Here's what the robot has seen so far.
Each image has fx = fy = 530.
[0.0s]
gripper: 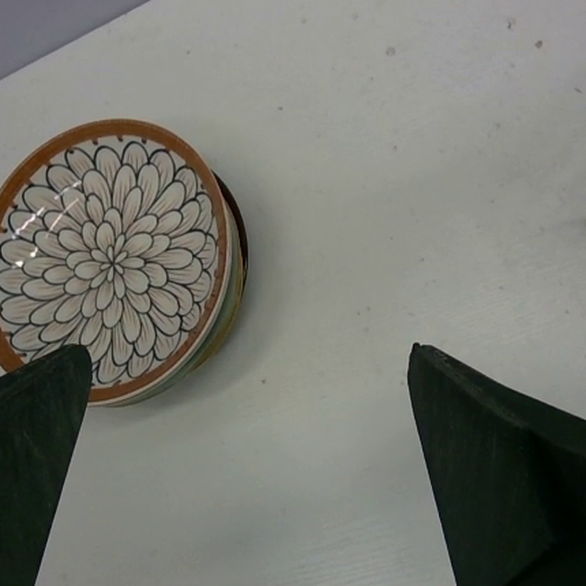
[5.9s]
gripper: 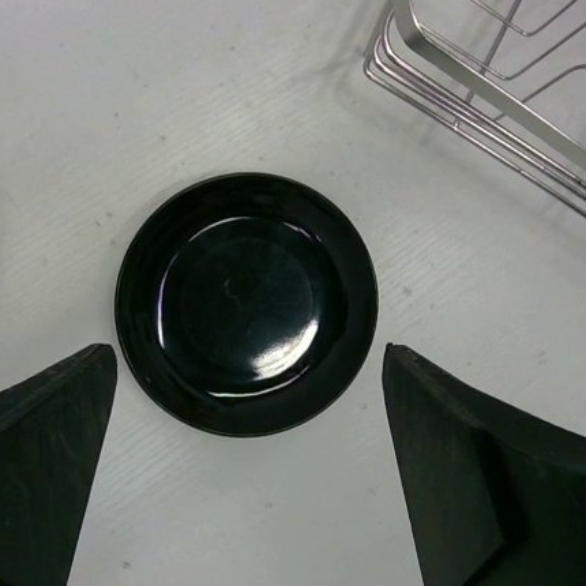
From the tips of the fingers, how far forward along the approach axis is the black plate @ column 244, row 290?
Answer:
Close to 11.6 centimetres.
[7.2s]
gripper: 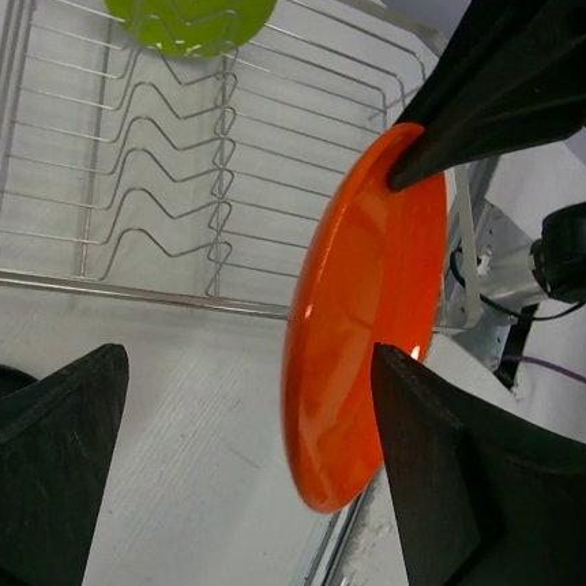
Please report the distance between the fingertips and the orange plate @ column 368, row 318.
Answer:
Around 9.7 centimetres, I'd say.
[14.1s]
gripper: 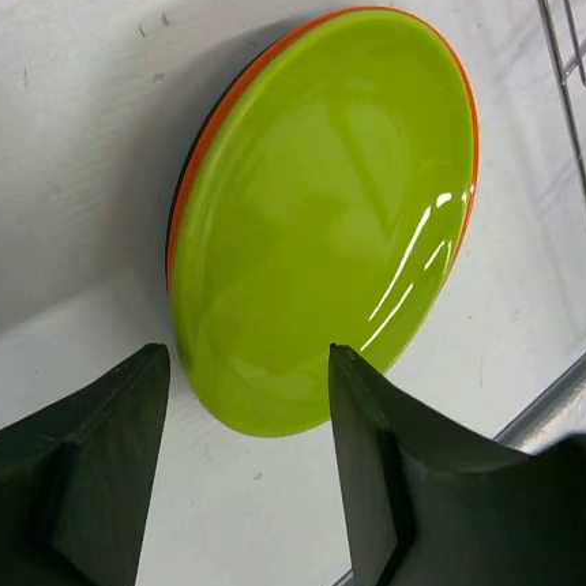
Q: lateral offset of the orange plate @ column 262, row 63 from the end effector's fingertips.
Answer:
Roughly 0.4 centimetres right.
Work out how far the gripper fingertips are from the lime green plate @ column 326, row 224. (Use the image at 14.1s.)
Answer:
Around 7.4 centimetres, I'd say.
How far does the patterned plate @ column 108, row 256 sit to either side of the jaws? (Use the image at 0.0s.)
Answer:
My estimate is 11.3 centimetres left.
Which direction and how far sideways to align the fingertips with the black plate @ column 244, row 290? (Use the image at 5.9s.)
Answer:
Approximately 0.8 centimetres left.
